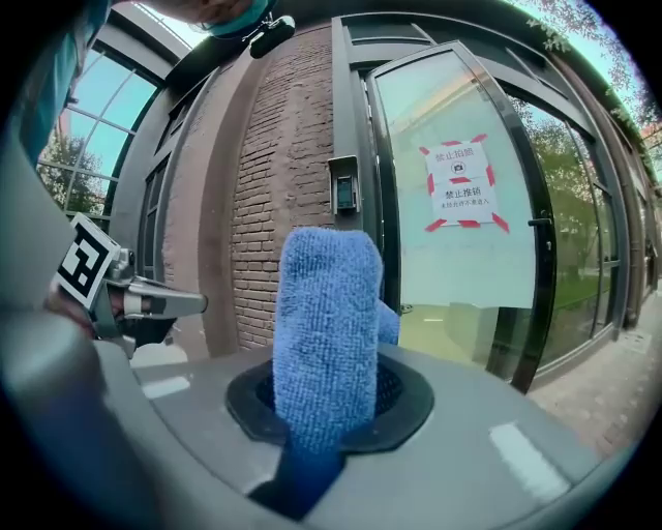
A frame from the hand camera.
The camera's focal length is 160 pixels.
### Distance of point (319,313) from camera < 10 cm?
Yes

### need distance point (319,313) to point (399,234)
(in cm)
roughly 81.5 cm

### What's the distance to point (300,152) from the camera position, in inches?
Its depth is about 35.0 in.

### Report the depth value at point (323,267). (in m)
Looks like 0.061 m.

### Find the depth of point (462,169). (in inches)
Close to 21.2 in.

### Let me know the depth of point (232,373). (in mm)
It's 48 mm away.

